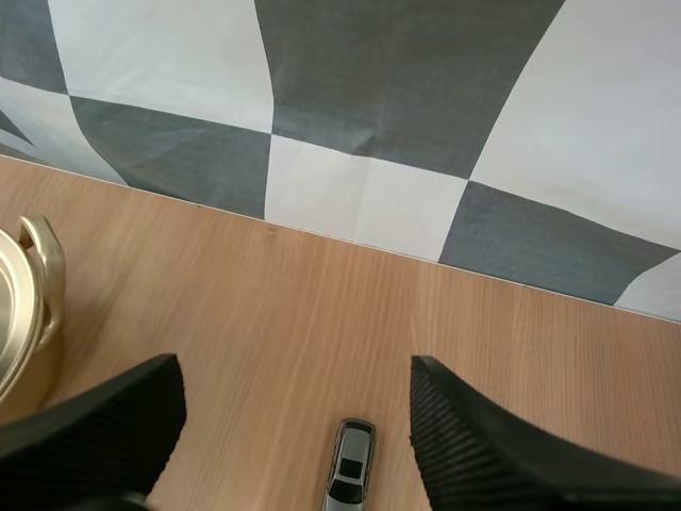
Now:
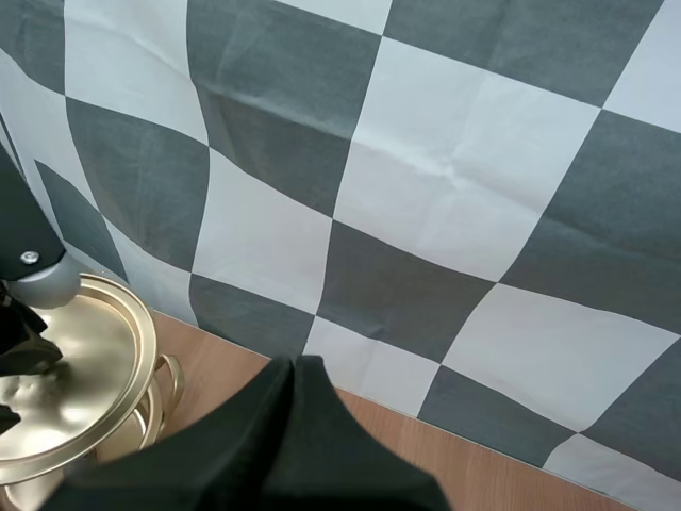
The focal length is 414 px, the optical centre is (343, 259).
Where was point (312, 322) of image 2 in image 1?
[269, 145]
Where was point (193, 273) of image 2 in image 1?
[71, 94]
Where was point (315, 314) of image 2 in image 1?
[271, 132]
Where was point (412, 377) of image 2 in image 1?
[427, 205]
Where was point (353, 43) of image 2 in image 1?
out of view
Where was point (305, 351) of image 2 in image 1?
[268, 192]
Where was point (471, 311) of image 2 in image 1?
[523, 67]
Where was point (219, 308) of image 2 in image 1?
[133, 147]
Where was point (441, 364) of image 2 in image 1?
[469, 180]
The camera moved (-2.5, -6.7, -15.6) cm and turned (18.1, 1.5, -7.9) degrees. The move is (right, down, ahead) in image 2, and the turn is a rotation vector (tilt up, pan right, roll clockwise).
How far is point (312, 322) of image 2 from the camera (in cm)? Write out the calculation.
Match in image 1: (269, 145)
Lens distortion: small
Corrected for the turn = (269, 145) rotated by (-18.1, -1.5, 7.9) degrees = (268, 269)
Shift in y = 269 - 322 = -53 px
Pixels from centre = 269 - 259 = 10 px
Depth = (focal length * move down - pixels from centre * move ahead) / shift = (414 * (-6.7) - 10 * (-15.6)) / (-53) = (-2773.8 - (-156)) / (-53) = -2617.8 / (-53) = 49.4 cm
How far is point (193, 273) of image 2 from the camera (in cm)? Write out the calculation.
Match in image 1: (71, 94)
Lens distortion: small
Corrected for the turn = (71, 94) rotated by (-18.1, -1.5, 7.9) degrees = (94, 198)
Shift in x = 94 - 193 = -99 px
Pixels from centre = 94 - 343 = -249 px
Depth = (focal length * move right - pixels from centre * move ahead) / shift = (414 * (-2.5) - (-249) * (-15.6)) / (-99) = (-1035 - 3884.4) / (-99) = -4919.4 / (-99) = 49.7 cm
